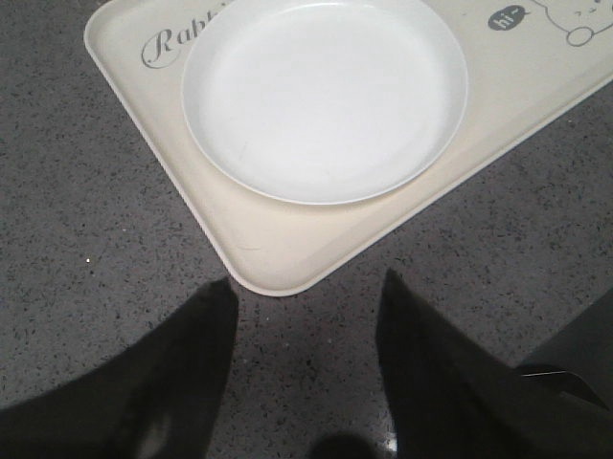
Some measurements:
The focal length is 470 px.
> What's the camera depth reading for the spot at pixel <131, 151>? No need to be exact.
13 in
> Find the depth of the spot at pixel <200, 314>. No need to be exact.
4 in
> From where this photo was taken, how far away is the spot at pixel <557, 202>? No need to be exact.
11 in
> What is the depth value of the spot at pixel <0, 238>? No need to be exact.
12 in
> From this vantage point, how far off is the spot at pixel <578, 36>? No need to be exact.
13 in
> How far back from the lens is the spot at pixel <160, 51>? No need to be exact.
14 in
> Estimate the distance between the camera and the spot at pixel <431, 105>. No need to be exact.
12 in
